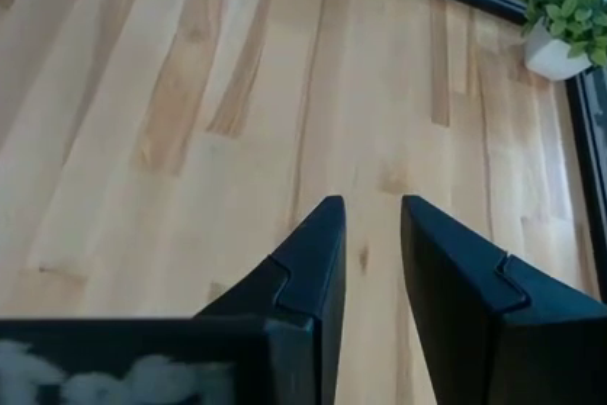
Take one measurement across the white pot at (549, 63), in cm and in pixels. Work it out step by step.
True size ≈ 7.5 cm
Edge pixels: (526, 40), (575, 75)
Size in the image = √((575 - 526)² + (75 - 40)²) = 60 px
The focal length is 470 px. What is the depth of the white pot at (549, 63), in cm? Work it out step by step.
Distance from the camera = focal length · true size / size in the image = 470 · 7.5 / 60 = 58.8 cm
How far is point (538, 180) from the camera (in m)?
0.543
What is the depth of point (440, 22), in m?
0.602
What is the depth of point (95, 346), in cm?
3.5
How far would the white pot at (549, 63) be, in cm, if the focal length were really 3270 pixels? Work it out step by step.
Distance from the camera = focal length · true size / size in the image = 3270 · 7.5 / 60 = 408.8 cm
